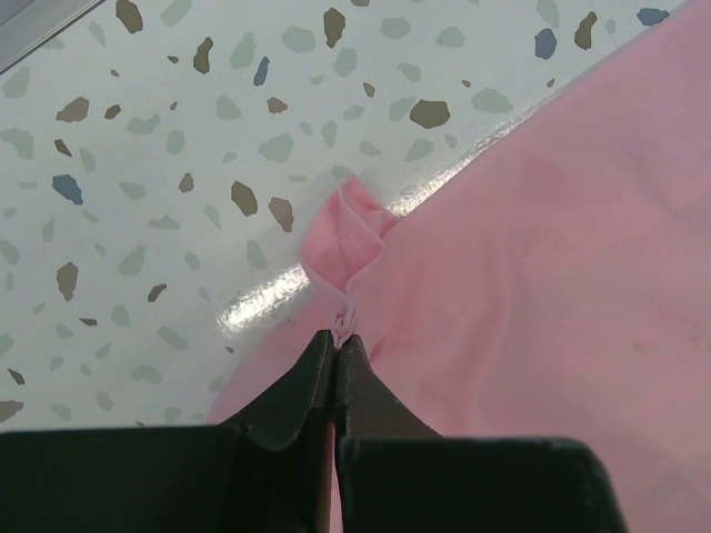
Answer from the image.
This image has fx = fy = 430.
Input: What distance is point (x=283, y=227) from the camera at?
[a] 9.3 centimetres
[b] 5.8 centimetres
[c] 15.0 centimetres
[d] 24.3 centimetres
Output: [d]
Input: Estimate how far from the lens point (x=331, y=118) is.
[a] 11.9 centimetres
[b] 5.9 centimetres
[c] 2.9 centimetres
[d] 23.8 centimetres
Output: [d]
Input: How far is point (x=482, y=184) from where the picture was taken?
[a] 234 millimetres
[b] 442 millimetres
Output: [a]
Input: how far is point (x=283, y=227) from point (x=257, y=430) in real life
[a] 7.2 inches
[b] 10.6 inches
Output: [a]
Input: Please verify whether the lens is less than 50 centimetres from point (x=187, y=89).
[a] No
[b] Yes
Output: [b]
